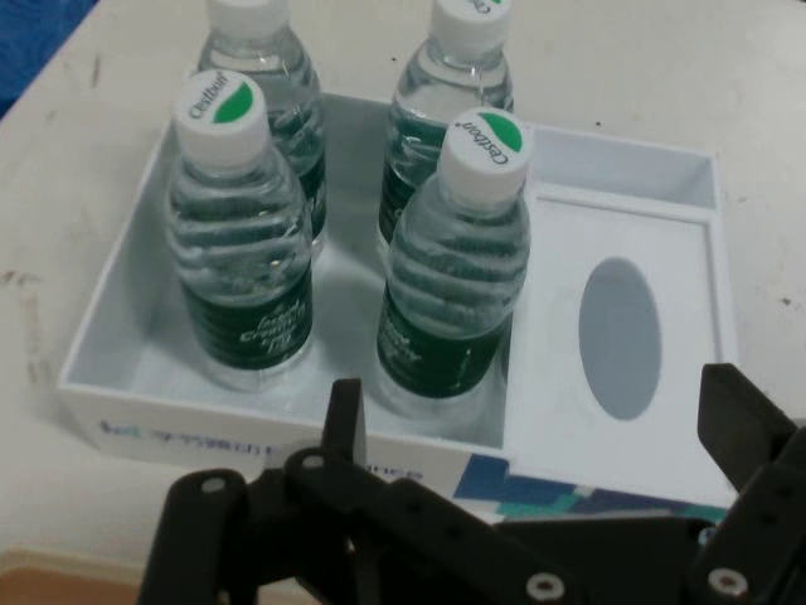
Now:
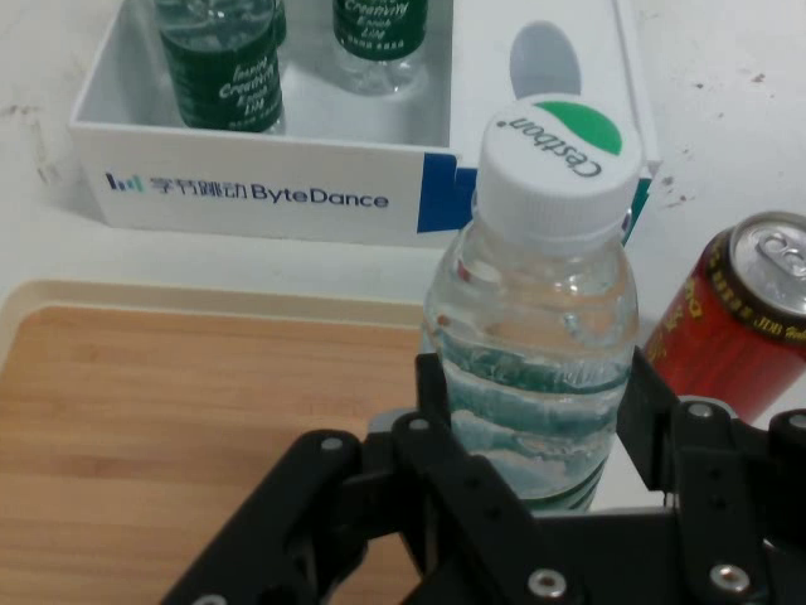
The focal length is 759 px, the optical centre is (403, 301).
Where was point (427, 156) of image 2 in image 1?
[474, 456]
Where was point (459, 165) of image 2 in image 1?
[511, 469]
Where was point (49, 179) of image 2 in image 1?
[40, 379]
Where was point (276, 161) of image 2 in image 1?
[297, 436]
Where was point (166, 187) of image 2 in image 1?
[168, 437]
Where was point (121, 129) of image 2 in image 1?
[120, 395]
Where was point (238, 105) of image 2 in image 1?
[261, 345]
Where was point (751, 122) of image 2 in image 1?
out of view
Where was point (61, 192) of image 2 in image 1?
[51, 398]
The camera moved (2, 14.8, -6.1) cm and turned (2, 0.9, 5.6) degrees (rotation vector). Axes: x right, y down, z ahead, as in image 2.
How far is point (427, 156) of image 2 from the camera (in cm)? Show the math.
Match in image 1: (474, 456)
Lens distortion: small
Corrected for the turn = (474, 456) rotated by (-2, -0.9, -5.6) degrees = (479, 476)
Disparity in y = 476 - 156 = 320 px
Pixels from centre = 476 - 301 = 175 px
Depth = (focal length * move down - pixels from centre * move ahead) / disparity = (759 * 14.8 - 175 * (-6.1)) / 320 = (11233.2 - (-1067.5)) / 320 = 12300.7 / 320 = 38.4 cm
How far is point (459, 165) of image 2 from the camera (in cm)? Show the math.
Match in image 1: (511, 469)
Lens distortion: small
Corrected for the turn = (511, 469) rotated by (-2, -0.9, -5.6) degrees = (517, 486)
Disparity in y = 486 - 165 = 321 px
Pixels from centre = 486 - 301 = 185 px
Depth = (focal length * move down - pixels from centre * move ahead) / disparity = (759 * 14.8 - 185 * (-6.1)) / 321 = (11233.2 - (-1128.5)) / 321 = 12361.7 / 321 = 38.5 cm
